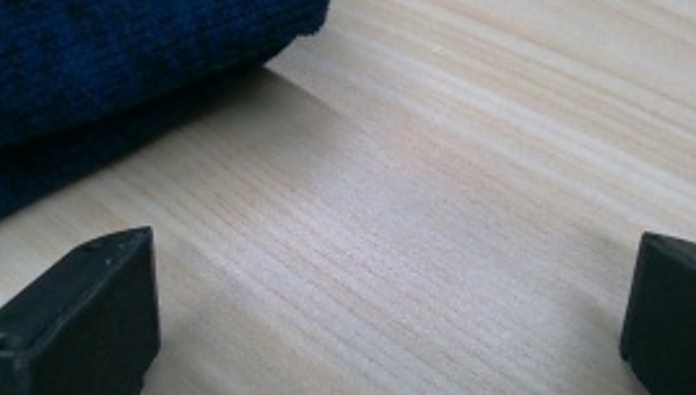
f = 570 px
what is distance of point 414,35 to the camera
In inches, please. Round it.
About 6 in.

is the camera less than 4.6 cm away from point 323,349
no

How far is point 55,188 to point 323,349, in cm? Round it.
That's roughly 7 cm.

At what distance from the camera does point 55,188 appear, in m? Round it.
Maybe 0.12 m.

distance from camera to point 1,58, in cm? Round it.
10 cm, roughly.

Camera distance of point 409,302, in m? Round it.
Somewhere near 0.11 m.

